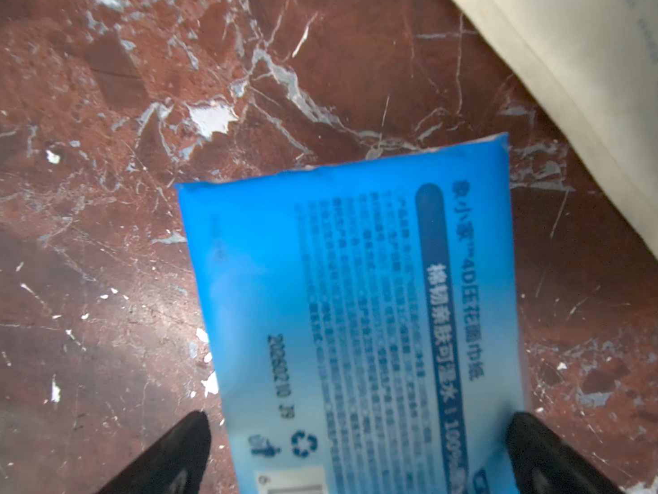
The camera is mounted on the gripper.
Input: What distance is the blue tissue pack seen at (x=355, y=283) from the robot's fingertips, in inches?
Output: 1.8 in
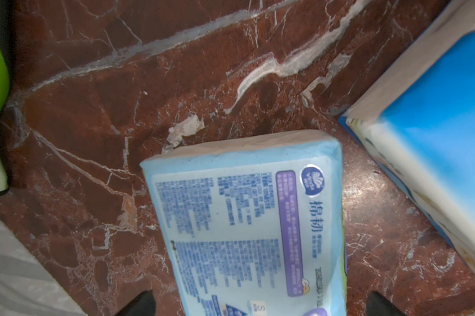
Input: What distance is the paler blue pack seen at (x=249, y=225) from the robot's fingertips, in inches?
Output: 1.3 in
